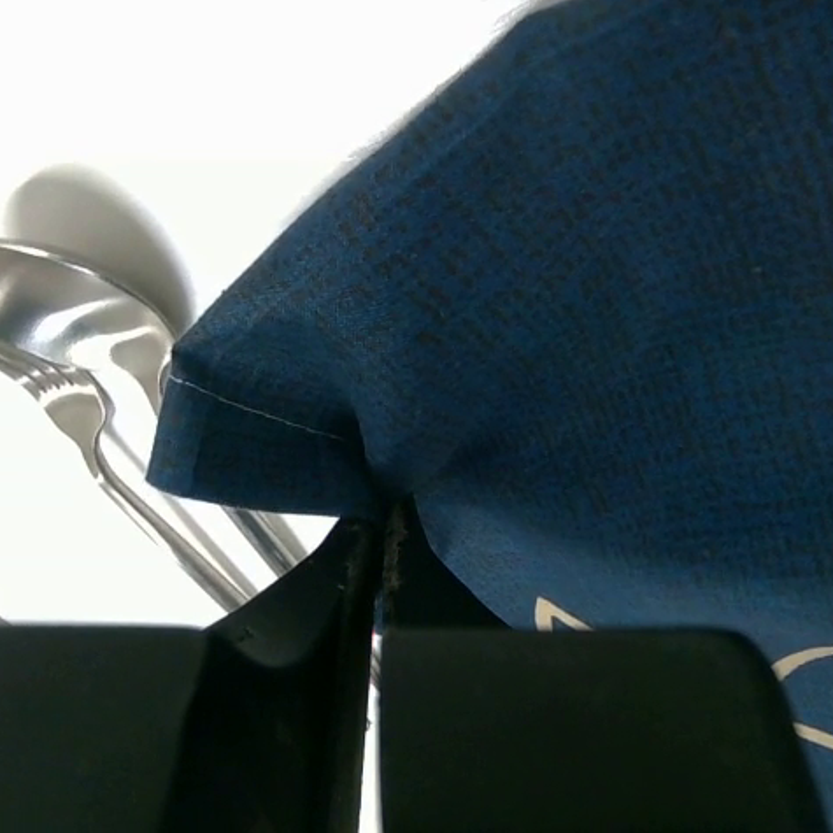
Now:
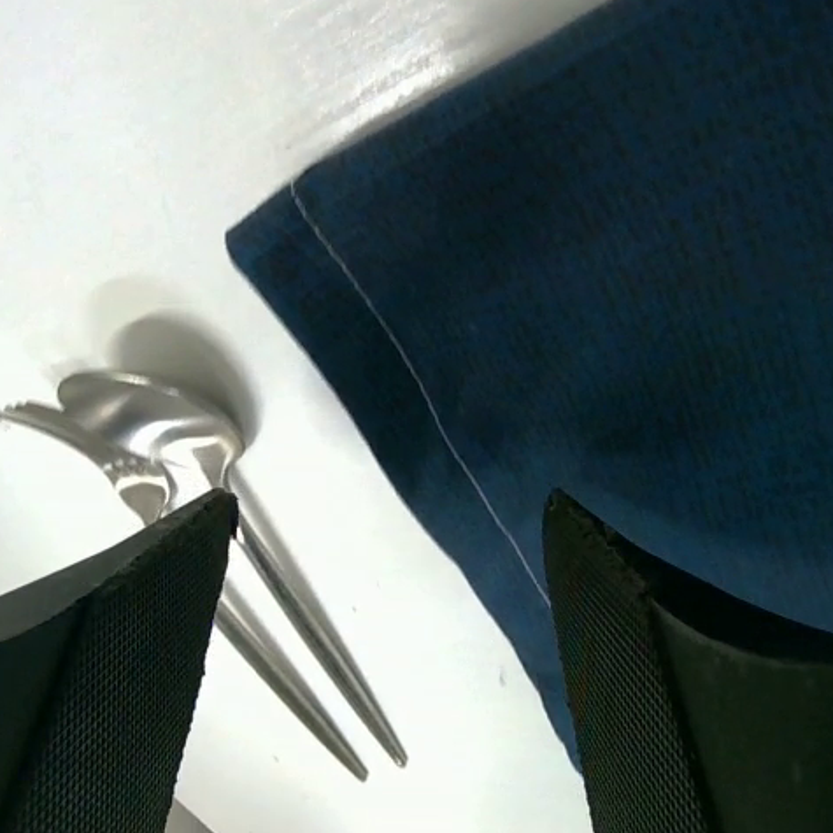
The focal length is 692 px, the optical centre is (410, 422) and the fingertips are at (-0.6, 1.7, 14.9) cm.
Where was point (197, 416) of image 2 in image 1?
[112, 298]
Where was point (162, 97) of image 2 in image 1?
out of view
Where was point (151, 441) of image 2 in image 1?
[56, 337]
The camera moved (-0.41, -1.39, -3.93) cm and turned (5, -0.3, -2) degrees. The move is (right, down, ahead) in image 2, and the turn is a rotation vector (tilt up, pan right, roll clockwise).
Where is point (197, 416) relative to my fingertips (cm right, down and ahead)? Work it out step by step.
In image 1: (112, 298)
Lens distortion: small
Corrected for the turn = (112, 298) rotated by (-5, 0.3, 2) degrees = (123, 350)
Parallax in x = 123 - 197 = -74 px
Pixels from centre = 123 - 410 = -287 px
Depth = (focal length × move right - pixels from centre × move ahead) / parallax = (692 × (-0.41) - (-287) × (-3.93)) / (-74) = (-283.72 - 1127.91) / (-74) = -1411.63 / (-74) = 19.1 cm
Right of the camera = (x - centre x) × depth / focal length = (197 - 410) × 19.1 / 692 = -5.9 cm
Down from the camera = (y - centre y) × depth / focal length = (416 - 422) × 19.1 / 692 = -0.2 cm
From the fingertips = (right, down, depth) - fingertips = (-5.9, -0.2, 19.1) - (-0.6, 1.7, 14.9) = (-5.3, -1.9, 4.2) cm
Between the fingers? no
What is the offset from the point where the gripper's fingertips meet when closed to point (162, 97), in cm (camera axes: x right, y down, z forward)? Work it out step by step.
In image 1: out of view, so can't triangulate
Estimated depth ≈ 14.3 cm
Right of the camera = (x - centre x) × depth / focal length = (162 - 410) × 14.3 / 692 = -5.1 cm
Down from the camera = (y - centre y) × depth / focal length = (97 - 422) × 14.3 / 692 = -6.7 cm
From the fingertips = (right, down, depth) - fingertips = (-5.1, -6.7, 14.3) - (-0.6, 1.7, 14.9) = (-4.5, -8.4, -0.6) cm
Between the fingers? no
